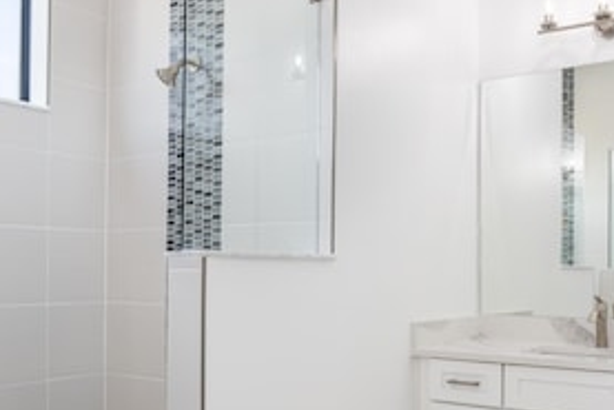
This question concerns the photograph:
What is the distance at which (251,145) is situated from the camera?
2.17m

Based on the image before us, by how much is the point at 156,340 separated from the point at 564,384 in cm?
160

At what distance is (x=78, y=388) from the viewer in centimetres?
286

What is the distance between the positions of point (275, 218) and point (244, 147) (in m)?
0.24

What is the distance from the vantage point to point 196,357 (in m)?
1.83

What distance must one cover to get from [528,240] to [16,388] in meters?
2.20

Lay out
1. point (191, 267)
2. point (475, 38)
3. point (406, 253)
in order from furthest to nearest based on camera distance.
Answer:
point (475, 38) → point (406, 253) → point (191, 267)

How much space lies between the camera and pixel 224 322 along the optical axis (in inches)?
74.6

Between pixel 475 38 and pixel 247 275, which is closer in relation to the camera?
pixel 247 275

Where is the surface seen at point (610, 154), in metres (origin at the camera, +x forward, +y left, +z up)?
(2.82, -1.30, 0.22)

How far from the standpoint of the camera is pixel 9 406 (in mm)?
2631

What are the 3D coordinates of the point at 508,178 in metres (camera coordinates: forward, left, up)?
(3.10, -0.94, 0.12)

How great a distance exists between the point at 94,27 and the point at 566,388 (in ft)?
7.87

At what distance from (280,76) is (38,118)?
111 cm

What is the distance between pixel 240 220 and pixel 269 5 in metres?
0.70

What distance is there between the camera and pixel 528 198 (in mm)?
3034

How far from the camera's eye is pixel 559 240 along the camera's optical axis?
115 inches

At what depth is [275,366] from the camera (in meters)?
2.05

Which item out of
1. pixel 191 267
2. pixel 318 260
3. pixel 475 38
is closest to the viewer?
pixel 191 267

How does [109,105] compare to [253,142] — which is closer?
[253,142]

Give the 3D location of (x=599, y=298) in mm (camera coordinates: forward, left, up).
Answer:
(2779, -1268, -401)

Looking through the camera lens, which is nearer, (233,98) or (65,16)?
(233,98)

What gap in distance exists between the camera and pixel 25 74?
2919 millimetres
